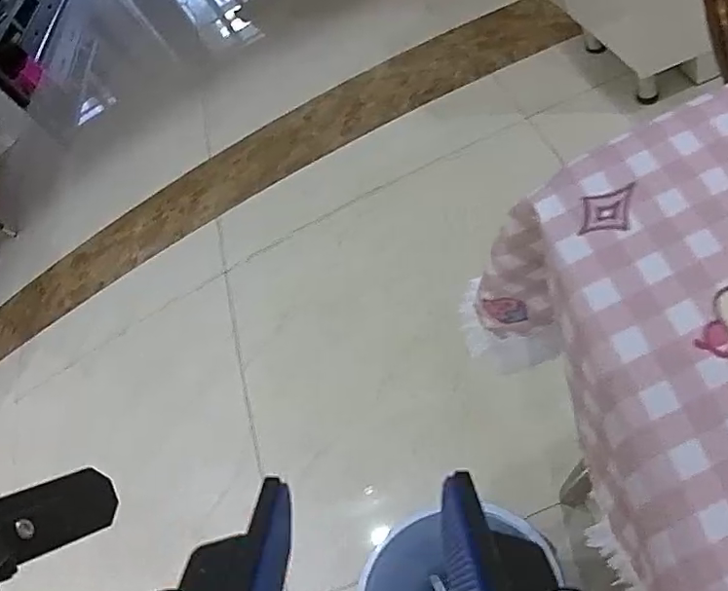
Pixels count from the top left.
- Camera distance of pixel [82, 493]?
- 15.1 centimetres.
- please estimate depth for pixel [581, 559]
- 79.0 centimetres.
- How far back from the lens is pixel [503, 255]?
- 33.0 centimetres.
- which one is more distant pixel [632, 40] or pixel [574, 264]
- Pixel [632, 40].
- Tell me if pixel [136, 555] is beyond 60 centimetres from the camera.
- Yes.
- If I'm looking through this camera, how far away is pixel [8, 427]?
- 151.2 centimetres.
